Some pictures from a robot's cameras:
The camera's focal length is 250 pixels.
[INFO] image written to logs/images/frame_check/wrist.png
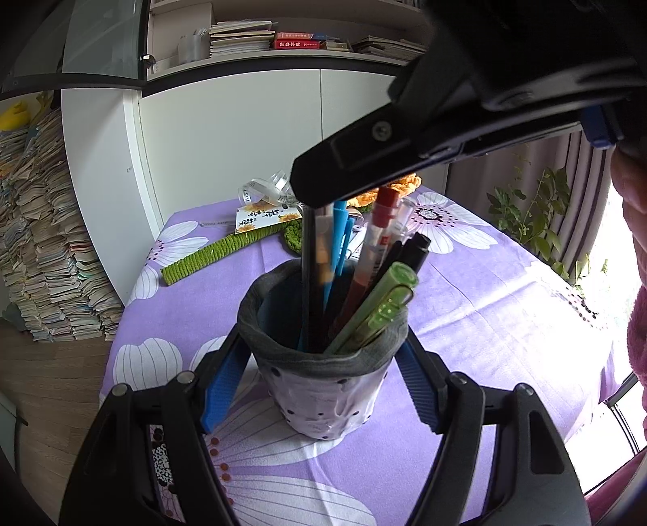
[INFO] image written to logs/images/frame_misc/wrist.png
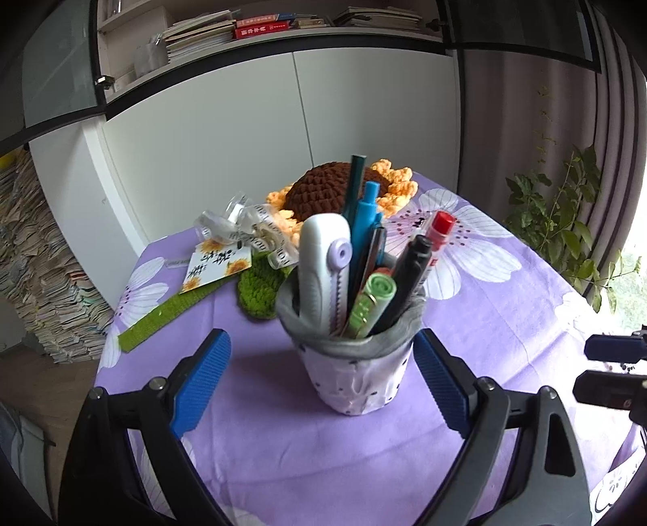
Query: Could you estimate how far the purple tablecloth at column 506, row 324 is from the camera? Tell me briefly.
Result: About 0.180 metres.
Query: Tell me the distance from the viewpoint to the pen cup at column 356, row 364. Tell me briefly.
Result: 0.096 metres from the camera.
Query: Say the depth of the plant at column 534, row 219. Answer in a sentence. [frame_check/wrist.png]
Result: Its depth is about 0.532 metres.
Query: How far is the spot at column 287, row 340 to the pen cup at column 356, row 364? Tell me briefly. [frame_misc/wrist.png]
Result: About 0.126 metres, straight-line.
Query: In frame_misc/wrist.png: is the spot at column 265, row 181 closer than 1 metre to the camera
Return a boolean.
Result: True
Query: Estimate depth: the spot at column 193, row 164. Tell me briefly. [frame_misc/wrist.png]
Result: Around 0.515 metres.
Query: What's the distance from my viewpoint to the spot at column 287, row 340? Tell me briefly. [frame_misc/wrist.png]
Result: About 0.210 metres.
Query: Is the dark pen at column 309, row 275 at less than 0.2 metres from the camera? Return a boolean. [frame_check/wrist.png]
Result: True
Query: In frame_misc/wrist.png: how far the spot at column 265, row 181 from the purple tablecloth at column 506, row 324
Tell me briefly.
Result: Just about 0.601 metres.
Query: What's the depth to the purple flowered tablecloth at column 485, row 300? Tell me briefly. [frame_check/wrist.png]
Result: 0.229 metres from the camera.
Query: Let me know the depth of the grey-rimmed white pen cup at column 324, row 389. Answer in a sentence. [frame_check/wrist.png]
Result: Its depth is about 0.080 metres.
